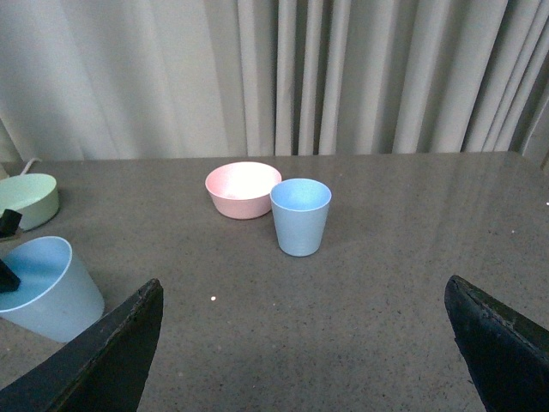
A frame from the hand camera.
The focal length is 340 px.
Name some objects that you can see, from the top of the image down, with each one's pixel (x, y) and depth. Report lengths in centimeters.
1. pink bowl: [241, 190]; 59.6 cm
2. light green bowl: [33, 196]; 58.1 cm

